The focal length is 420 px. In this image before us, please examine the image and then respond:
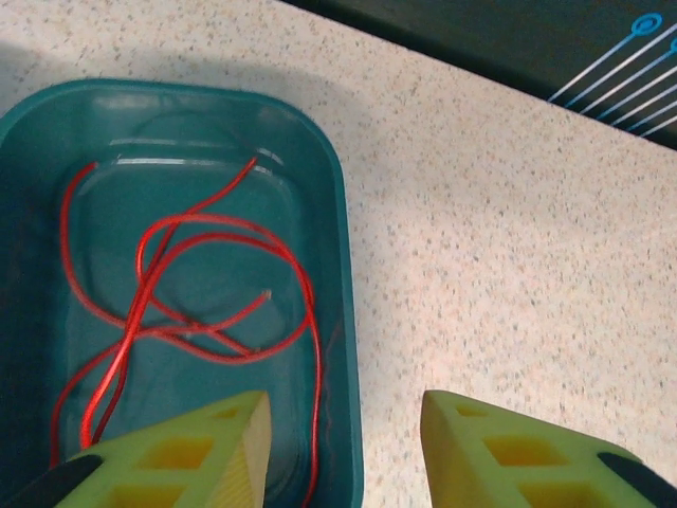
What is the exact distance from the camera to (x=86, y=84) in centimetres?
19.6

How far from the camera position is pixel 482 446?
2.61 inches

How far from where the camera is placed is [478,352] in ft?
0.978

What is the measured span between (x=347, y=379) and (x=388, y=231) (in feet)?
0.417

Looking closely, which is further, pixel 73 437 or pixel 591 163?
pixel 591 163

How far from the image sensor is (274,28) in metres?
0.306

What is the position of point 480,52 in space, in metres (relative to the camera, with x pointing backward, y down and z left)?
(-0.339, -0.170, -0.116)

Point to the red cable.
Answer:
(181, 307)

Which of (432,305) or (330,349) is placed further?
(432,305)

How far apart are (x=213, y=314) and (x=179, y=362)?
0.033 metres

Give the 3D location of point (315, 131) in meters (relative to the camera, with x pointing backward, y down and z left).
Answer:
(-0.224, -0.068, 0.013)

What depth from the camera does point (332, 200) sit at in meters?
0.222

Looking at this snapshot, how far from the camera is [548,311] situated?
32.2cm

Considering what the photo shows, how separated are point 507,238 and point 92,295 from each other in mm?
290

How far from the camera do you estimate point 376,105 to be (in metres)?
0.317

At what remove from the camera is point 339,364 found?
0.698 feet

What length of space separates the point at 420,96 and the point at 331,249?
0.177 m

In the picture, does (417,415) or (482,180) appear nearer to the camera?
(417,415)
